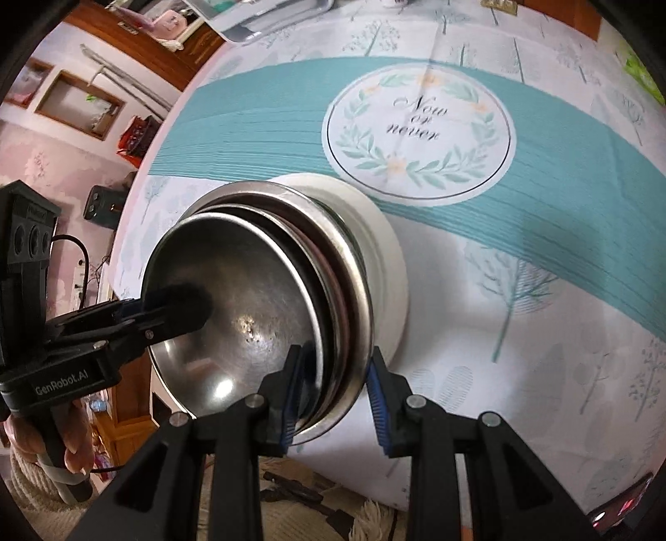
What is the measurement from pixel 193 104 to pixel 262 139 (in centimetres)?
29.2

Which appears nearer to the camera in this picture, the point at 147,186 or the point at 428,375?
the point at 428,375

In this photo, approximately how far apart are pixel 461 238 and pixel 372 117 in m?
0.16

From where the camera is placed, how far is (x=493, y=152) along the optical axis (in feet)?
0.58

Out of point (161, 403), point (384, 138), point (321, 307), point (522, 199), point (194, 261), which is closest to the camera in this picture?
point (321, 307)

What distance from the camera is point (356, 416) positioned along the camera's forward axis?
201 mm

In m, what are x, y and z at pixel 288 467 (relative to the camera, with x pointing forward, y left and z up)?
(0.213, 0.047, -0.188)

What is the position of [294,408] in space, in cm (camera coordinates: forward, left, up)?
(8.5, 1.4, -4.5)

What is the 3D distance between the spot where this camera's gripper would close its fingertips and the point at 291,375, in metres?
0.04

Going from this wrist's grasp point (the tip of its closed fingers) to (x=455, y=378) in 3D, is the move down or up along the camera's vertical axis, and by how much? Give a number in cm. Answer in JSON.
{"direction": "down", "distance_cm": 3.7}

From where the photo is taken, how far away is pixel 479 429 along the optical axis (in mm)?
62

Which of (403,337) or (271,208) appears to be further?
(403,337)

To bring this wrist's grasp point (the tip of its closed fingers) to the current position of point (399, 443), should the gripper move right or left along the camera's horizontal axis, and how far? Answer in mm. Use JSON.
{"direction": "right", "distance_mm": 19}

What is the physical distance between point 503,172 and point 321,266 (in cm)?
19.6

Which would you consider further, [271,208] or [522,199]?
[522,199]

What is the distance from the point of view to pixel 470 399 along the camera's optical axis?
16.9 cm

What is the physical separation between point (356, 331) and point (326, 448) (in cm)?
16.6

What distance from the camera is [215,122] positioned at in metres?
0.32

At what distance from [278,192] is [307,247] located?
0.04 m

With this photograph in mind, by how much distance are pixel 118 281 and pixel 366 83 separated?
56.0cm

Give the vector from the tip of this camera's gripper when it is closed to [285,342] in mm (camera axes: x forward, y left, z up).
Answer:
(1, 26, 7)

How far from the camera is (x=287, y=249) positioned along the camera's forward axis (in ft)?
0.33

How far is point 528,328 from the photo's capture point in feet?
0.52

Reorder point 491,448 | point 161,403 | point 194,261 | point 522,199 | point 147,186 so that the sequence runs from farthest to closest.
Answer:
point 161,403
point 147,186
point 522,199
point 194,261
point 491,448

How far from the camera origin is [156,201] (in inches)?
13.75

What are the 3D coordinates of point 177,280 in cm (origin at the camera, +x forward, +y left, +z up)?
(13.1, 9.2, 0.3)

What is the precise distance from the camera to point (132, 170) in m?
1.12
